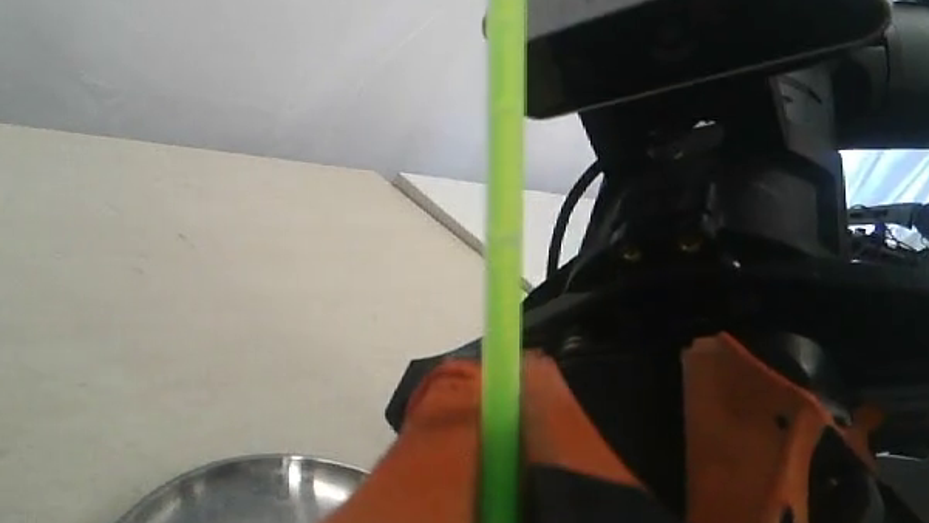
Operator: sideways move needed to align with the plate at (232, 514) (inches)?
Robot: 5.4in left.
Operator: Up-down offset from the TCP line to the plate, per the wrist camera (inches)?
Robot: 8.6in down.
Operator: From the fingertips, how far forward (along the gripper axis) is the plate (inches)?
Robot: 8.5in.
